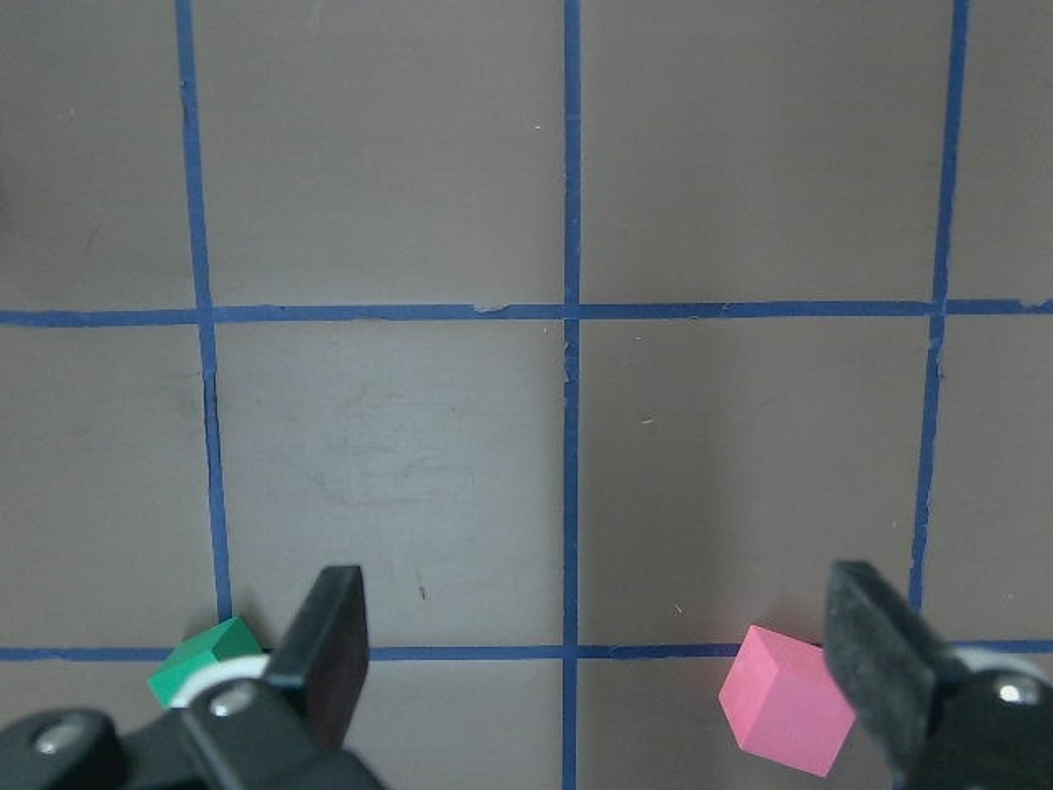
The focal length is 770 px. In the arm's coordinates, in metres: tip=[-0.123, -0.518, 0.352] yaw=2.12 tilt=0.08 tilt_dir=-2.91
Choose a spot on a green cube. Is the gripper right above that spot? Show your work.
Green cube: pixel (206, 660)
Going straight down, the gripper lands at: (557, 379)
Error right in the image ≈ -0.223 m
Error up in the image ≈ -0.169 m
Image right, in the arm's axes = (cos(yaw), sin(yaw)) = (cos(2.12), sin(2.12)) = (-0.522, 0.853)
Image up, in the arm's axes = (-sin(yaw), cos(yaw)) = (-0.853, -0.522)
Move = error right × image right + error up × image up = -0.223 × (-0.522, 0.853) + (-0.169) × (-0.853, -0.522) = (0.261, -0.102) m
Target = tip + move = (-0.123, -0.518) + (0.261, -0.102) = (0.138, -0.620) m
Length of the move = √(0.261² + (-0.102)²) = 0.280 m
Lined up (within 0.02 m)? 0.280 ≥ 0.02, so no
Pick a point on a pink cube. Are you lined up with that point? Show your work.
Pink cube: pixel (788, 700)
Going straight down, the gripper lands at: (557, 379)
Error right in the image ≈ 0.138 m
Error up in the image ≈ -0.192 m
Image right, in the arm's axes = (cos(yaw), sin(yaw)) = (cos(2.12), sin(2.12)) = (-0.522, 0.853)
Image up, in the arm's axes = (-sin(yaw), cos(yaw)) = (-0.853, -0.522)
Move = error right × image right + error up × image up = 0.138 × (-0.522, 0.853) + (-0.192) × (-0.853, -0.522) = (0.092, 0.218) m
Target = tip + move = (-0.123, -0.518) + (0.092, 0.218) = (-0.031, -0.300) m
Length of the move = √(0.092² + 0.218²) = 0.237 m
Lined up (within 0.02 m)? 0.237 ≥ 0.02, so no
